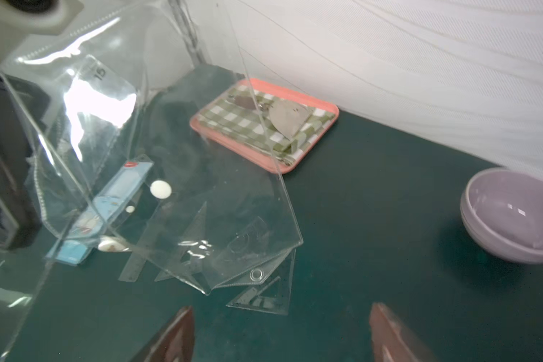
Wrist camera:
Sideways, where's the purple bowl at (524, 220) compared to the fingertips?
Approximately 33 centimetres right.
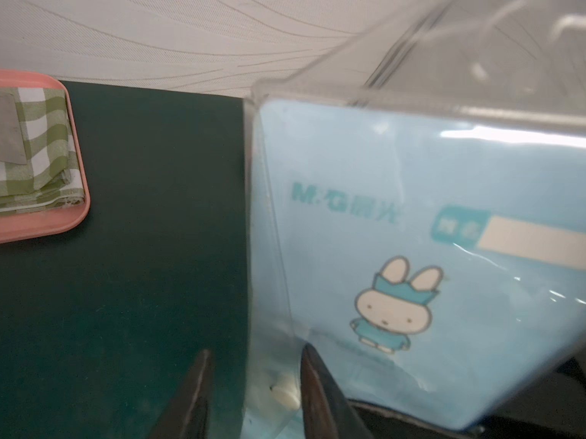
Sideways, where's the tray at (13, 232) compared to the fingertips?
Approximately 23 centimetres left.
